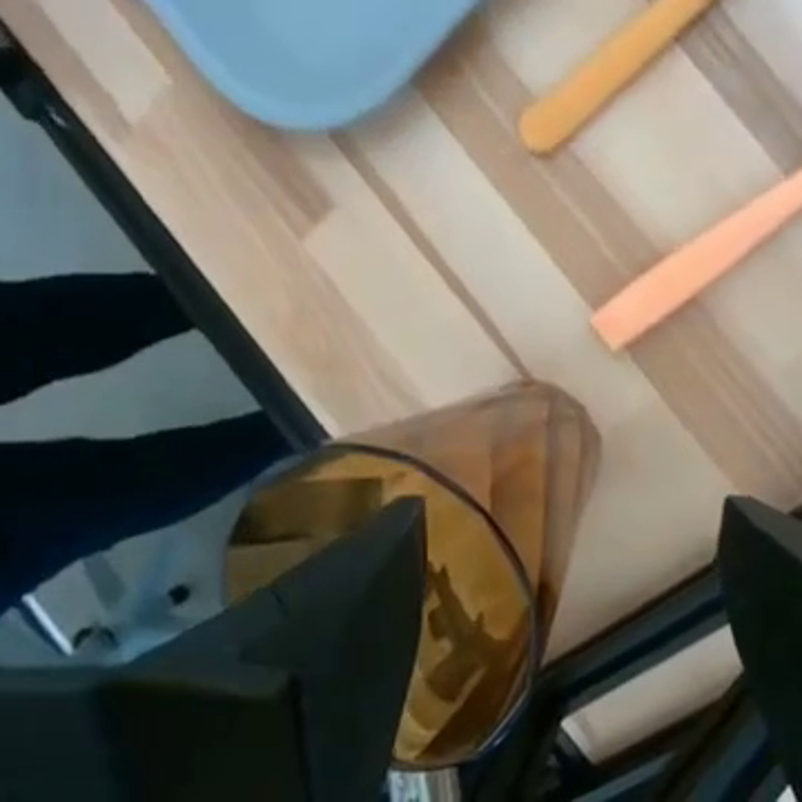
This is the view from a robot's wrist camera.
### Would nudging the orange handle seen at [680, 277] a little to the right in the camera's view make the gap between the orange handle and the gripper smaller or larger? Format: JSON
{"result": "larger"}

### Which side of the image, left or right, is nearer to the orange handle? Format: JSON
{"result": "right"}

